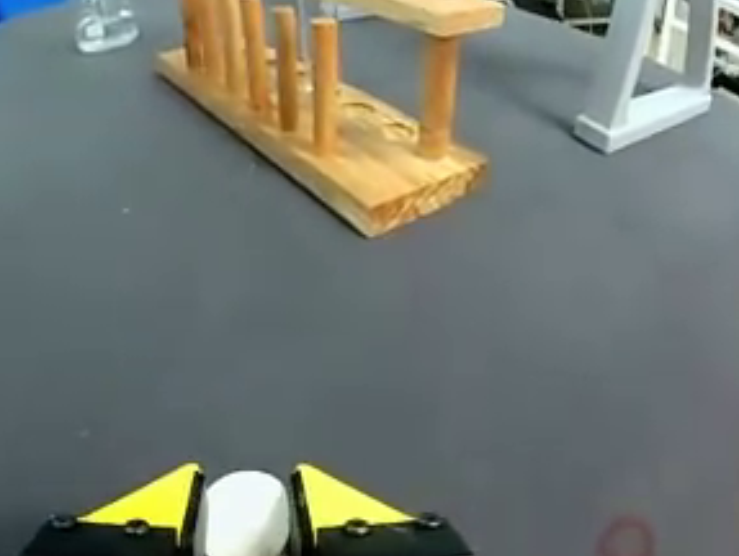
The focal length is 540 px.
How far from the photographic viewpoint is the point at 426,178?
0.220m

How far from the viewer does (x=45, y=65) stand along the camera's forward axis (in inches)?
15.22

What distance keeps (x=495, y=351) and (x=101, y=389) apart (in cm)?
12.5

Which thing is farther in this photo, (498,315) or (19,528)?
(498,315)

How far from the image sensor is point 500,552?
0.122m

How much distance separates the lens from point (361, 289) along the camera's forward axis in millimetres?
190

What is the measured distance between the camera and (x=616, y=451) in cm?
14.4

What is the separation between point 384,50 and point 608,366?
30.2 centimetres

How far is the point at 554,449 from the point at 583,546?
3.1 centimetres

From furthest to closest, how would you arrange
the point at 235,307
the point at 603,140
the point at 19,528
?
the point at 603,140 > the point at 235,307 > the point at 19,528

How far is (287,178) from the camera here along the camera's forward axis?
0.244m

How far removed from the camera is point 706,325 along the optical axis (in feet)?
0.602

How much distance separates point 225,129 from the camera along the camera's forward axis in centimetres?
28.1

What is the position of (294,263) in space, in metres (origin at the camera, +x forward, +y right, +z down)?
(0.200, -0.028, -0.005)

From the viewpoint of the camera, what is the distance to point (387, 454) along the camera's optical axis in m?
0.142

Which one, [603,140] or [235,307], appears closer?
[235,307]

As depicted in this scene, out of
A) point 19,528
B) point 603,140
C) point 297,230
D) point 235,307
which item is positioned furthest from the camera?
point 603,140

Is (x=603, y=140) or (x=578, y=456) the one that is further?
(x=603, y=140)

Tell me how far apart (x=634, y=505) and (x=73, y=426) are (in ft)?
0.540

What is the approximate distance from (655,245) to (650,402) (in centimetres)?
8.8

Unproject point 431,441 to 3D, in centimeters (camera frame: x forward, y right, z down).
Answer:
(14.6, 1.8, 4.5)

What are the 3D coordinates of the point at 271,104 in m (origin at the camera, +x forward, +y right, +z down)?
(0.267, -0.048, -0.090)

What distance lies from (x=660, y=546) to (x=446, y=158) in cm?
17.5
